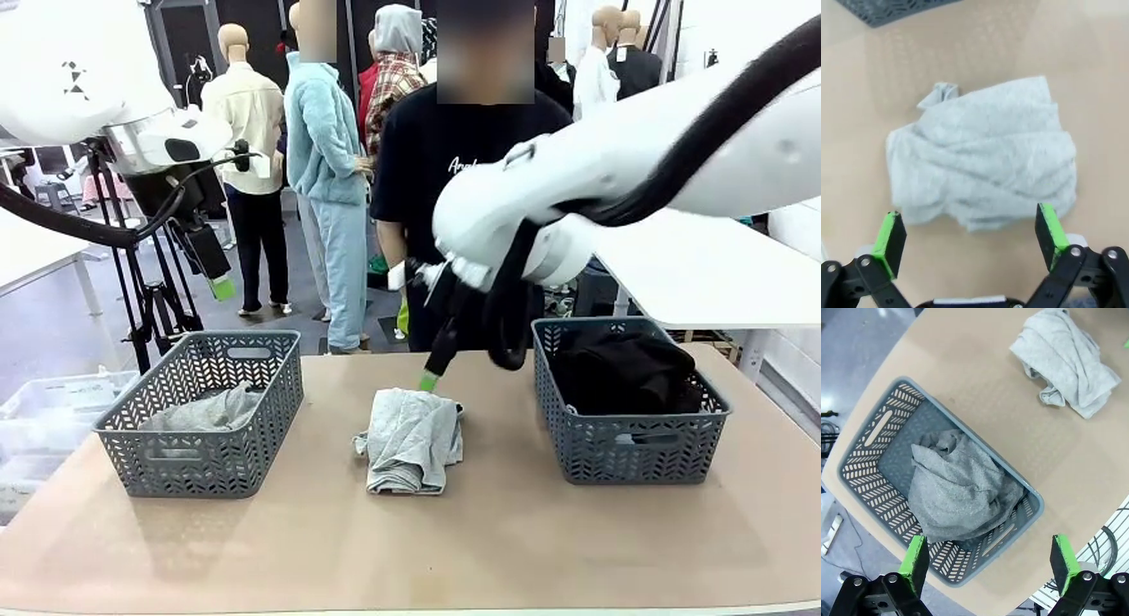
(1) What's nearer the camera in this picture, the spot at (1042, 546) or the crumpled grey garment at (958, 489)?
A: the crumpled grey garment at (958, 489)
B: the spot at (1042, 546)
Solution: A
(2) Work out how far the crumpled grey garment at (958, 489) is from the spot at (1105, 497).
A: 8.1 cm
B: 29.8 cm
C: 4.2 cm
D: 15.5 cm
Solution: B
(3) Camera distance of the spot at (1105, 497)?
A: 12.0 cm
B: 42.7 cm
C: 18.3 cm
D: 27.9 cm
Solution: B
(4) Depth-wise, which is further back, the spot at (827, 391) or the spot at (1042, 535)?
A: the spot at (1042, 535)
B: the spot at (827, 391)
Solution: B
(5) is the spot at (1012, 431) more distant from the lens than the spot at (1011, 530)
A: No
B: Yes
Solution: B
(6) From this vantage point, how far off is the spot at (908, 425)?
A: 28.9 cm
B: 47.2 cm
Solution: B
